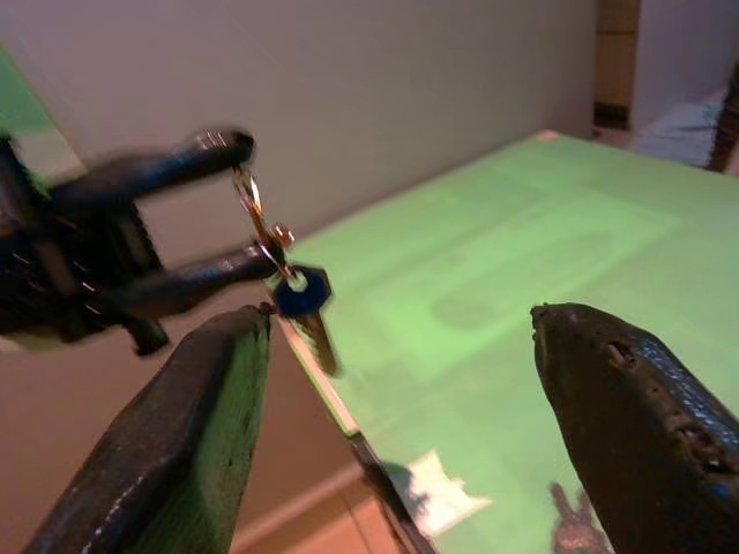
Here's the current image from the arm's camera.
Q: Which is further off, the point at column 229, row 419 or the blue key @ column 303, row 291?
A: The more distant is the blue key @ column 303, row 291.
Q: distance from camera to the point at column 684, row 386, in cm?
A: Close to 6.5 cm.
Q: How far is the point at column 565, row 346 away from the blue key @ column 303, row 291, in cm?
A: That's roughly 9.8 cm.
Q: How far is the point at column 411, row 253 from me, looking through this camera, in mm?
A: The camera is 526 mm from the point at column 411, row 253.
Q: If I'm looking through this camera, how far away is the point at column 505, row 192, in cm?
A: About 58.8 cm.
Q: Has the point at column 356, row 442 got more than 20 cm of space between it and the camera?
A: Yep
